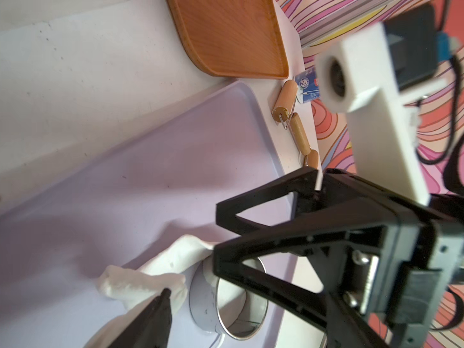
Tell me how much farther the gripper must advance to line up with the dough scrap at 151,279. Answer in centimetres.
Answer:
3.1
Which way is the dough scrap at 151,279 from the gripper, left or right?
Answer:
left
